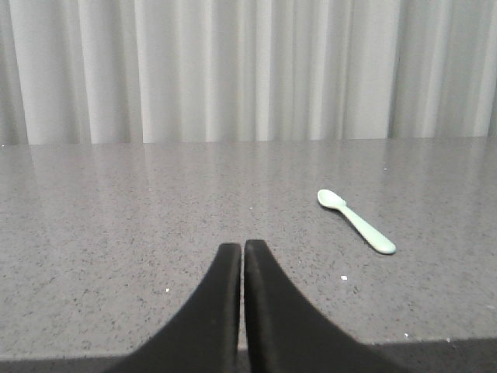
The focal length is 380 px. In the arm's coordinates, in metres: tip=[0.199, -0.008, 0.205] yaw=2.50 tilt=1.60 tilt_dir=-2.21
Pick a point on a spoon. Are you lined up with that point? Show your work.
Spoon: pixel (356, 221)
Going straight down, the gripper lands: below the picture
Gap right in the picture: about 0.140 m
Gap up in the picture: about 0.298 m
Picture right, in the arm's axes = (cos(yaw), sin(yaw)) = (cos(2.50), sin(2.50)) = (-0.801, 0.598)
Picture up, in the arm's axes = (-sin(yaw), cos(yaw)) = (-0.598, -0.801)
Move = gap right * picture right + gap up * picture up = 0.140 * (-0.801, 0.598) + 0.298 * (-0.598, -0.801) = (-0.290, -0.155) m
New position = tip + move = (0.199, -0.008) + (-0.290, -0.155) = (-0.091, -0.163) m
Length of the move = sqrt((-0.290)^2 + (-0.155)^2) = 0.329 m
Lined up (within 0.02 m)? 0.329 >= 0.02, so no
